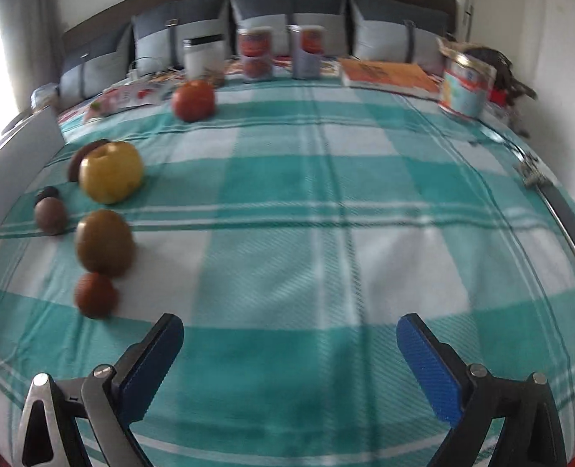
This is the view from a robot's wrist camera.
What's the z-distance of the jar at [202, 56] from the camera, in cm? 39.6
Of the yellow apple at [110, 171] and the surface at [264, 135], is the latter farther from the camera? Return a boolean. True
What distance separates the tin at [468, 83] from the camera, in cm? 29.2
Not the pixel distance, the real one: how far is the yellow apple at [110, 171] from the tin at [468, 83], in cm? 50.8
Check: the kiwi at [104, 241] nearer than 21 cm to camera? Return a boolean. True
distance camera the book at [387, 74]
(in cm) 42.6
